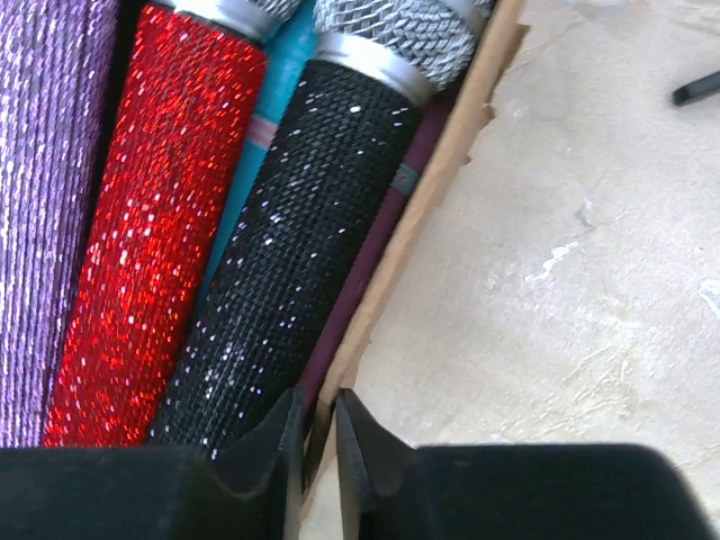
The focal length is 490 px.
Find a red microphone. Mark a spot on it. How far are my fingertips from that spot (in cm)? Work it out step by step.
Where the fingertips would meet: pixel (319, 396), depth: about 14.6 cm
Red microphone: pixel (197, 62), depth: about 13.4 cm
Ahead = object depth - fingertip depth = 13.4 - 14.6 = -1.2 cm
Right of the fingertips: about -3.4 cm
Down from the fingertips: about -9.5 cm
Distance = sqrt(ahead^2 + right^2 + down^2) = sqrt((-1.2)^2 + (-3.4)^2 + (-9.5)^2) = 10.2 cm
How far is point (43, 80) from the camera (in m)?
0.135
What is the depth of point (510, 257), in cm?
24.8
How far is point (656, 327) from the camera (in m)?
0.234
